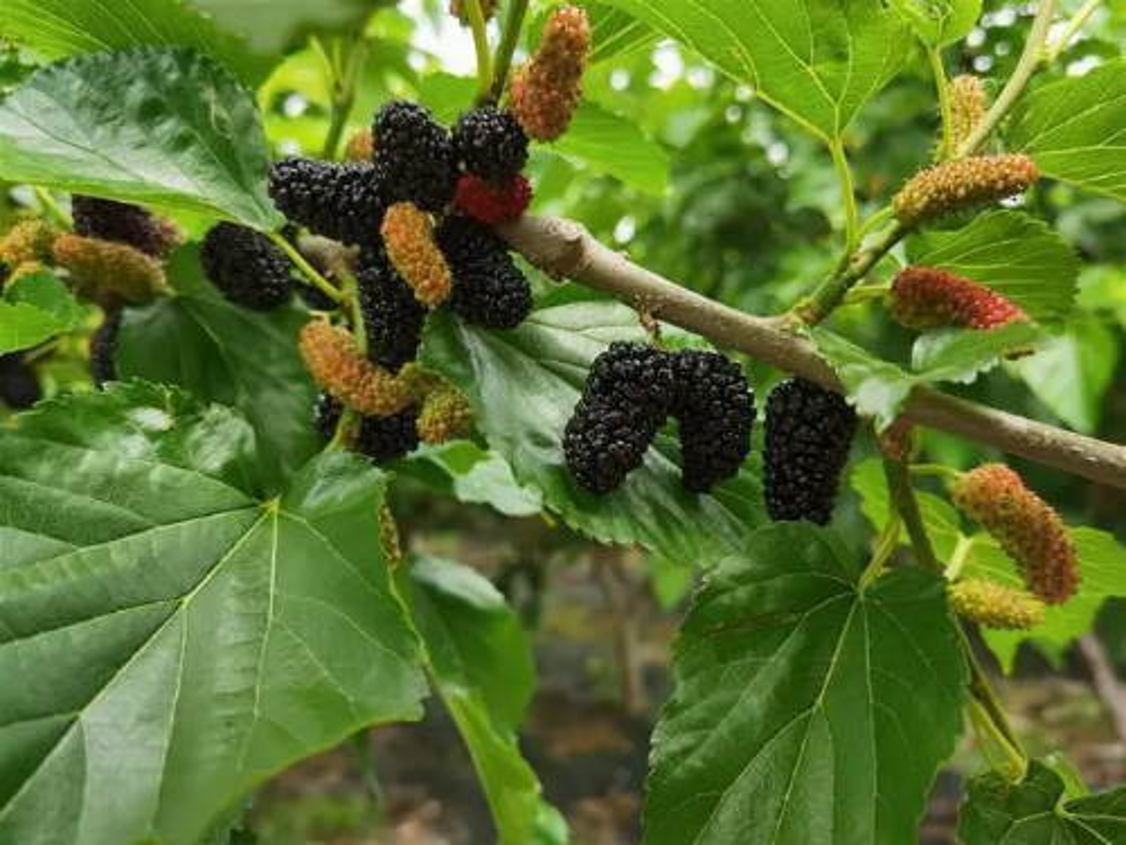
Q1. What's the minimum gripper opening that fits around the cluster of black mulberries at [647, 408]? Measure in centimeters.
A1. 3.3

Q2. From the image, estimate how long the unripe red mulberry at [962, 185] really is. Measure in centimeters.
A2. 2.5

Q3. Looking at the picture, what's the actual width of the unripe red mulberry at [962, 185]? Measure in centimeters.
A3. 0.8

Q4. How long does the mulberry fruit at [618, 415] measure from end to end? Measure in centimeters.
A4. 2.7

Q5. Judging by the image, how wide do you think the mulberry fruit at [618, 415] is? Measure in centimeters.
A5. 1.4

